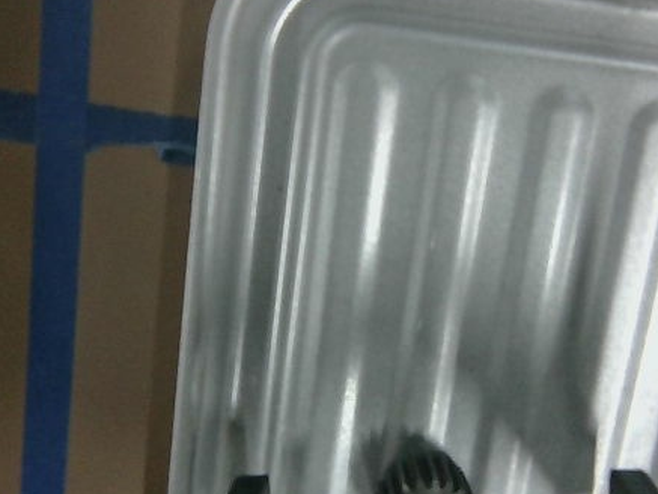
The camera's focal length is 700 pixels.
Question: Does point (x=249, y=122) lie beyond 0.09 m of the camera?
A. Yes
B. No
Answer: A. Yes

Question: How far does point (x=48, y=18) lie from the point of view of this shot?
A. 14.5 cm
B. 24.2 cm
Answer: A. 14.5 cm

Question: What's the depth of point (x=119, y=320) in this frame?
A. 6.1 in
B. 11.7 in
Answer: A. 6.1 in

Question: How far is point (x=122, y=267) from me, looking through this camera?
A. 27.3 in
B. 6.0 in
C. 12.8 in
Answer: B. 6.0 in

